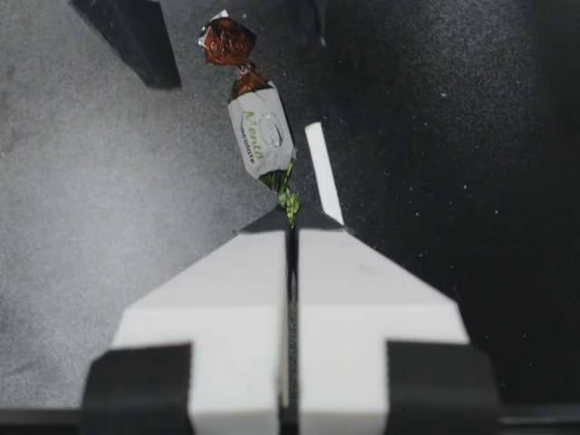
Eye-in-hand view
[request] Would you say the point at (102, 243) sits under 50 cm away from the camera?
1. No
2. Yes
[reply] 2.
[request] Could you check if the strip at (322, 173) is closer to the camera than 50 cm?
1. Yes
2. No
[reply] 1.
[request] How far does the point at (326, 75) lie from the point of view of this shot?
1. 22.7 cm
2. 10.5 cm
3. 33.5 cm
4. 15.4 cm
[reply] 3.
[request] Camera distance of the point at (421, 225)?
1. 64.3 cm
2. 129.5 cm
3. 15.8 cm
4. 31.9 cm
[reply] 4.
[request] Tell me how far it is between the point at (28, 303) and the strip at (322, 173).
1. 19.9 cm
2. 40.2 cm
[reply] 1.
